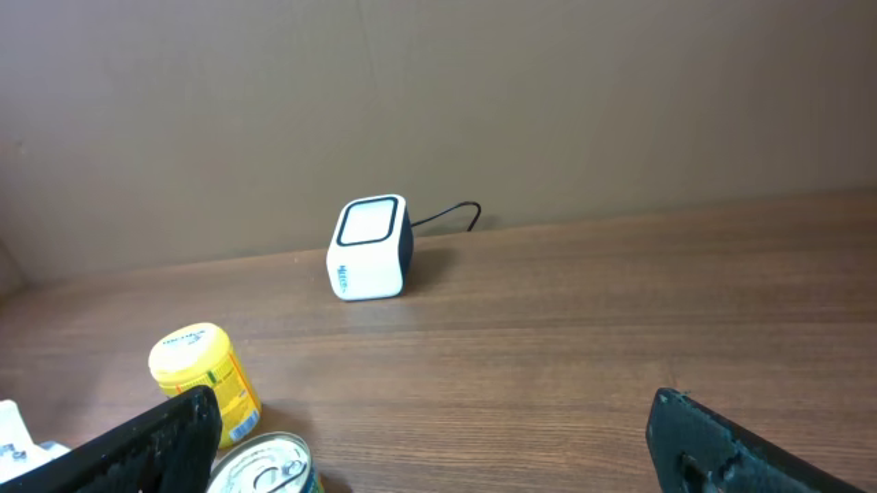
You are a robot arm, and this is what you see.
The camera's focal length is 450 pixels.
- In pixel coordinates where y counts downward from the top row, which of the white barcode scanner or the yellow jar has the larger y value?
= the yellow jar
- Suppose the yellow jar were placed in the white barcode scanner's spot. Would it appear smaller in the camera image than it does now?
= yes
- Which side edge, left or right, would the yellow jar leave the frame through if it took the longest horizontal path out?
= right
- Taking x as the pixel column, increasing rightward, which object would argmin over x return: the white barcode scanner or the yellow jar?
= the yellow jar
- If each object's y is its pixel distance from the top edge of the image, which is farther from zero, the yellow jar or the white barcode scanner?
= the yellow jar
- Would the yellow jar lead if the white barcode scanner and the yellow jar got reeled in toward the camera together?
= yes
